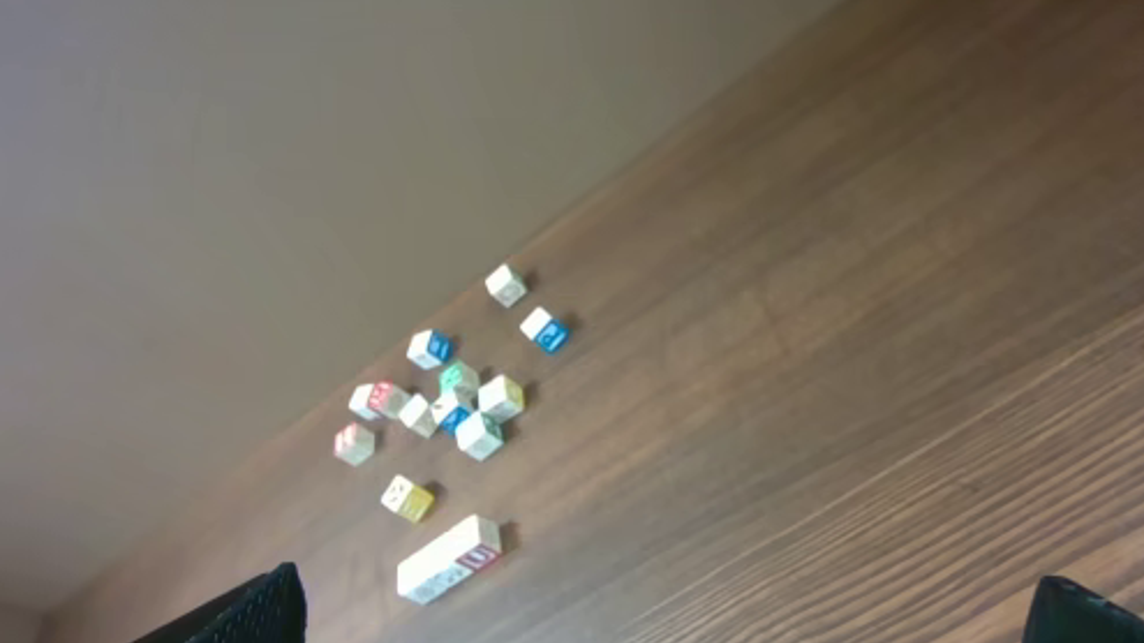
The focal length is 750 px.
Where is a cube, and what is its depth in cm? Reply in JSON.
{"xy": [463, 553], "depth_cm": 62.1}
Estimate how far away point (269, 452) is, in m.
0.965
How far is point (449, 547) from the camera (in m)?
0.631
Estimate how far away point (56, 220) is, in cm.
73.9
